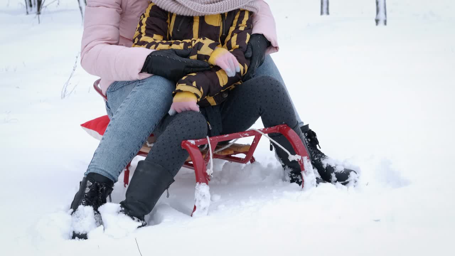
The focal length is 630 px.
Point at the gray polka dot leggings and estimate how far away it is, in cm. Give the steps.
Pixel: (230, 119)
Edge pixels: (145, 159), (286, 93)
Span in pixels = √((286 − 145)² + (159 − 93)²) = 156 px
Actual span ≈ 57.4 cm
Distance from the camera = focal length × actual span / span in pixels = 630 × 57.4 / 156 = 231.8 cm
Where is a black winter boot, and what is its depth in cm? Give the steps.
Pixel: (90, 199)
Edge pixels: (76, 238), (100, 174)
Span in pixels = √((100 − 76)² + (238 − 174)²) = 68 px
Actual span ≈ 22.4 cm
Distance from the camera = focal length × actual span / span in pixels = 630 × 22.4 / 68 = 207.5 cm
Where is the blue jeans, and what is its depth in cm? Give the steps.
Pixel: (141, 117)
Edge pixels: (85, 174), (269, 55)
Span in pixels = √((269 − 85)² + (174 − 55)²) = 219 px
Actual span ≈ 77.0 cm
Distance from the camera = focal length × actual span / span in pixels = 630 × 77.0 / 219 = 221.5 cm
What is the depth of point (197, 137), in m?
2.190
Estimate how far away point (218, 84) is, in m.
2.316
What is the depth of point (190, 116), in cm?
219.3
